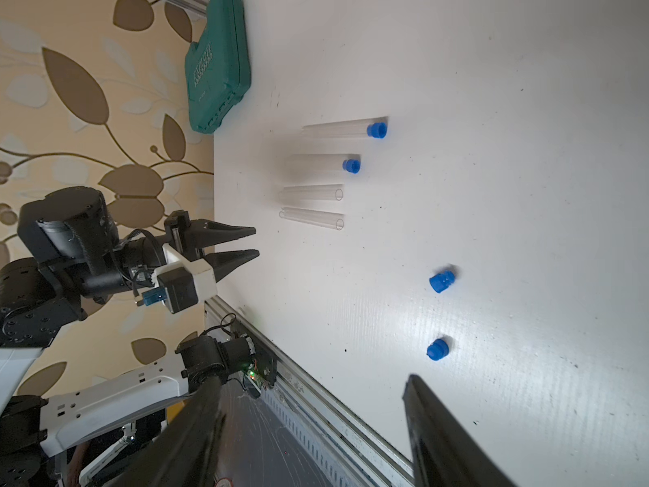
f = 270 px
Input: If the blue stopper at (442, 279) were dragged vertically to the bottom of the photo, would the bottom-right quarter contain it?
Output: Yes
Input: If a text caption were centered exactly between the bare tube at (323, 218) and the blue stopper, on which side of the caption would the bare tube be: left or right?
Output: Left
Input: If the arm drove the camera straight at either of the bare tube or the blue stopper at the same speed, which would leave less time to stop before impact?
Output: The blue stopper
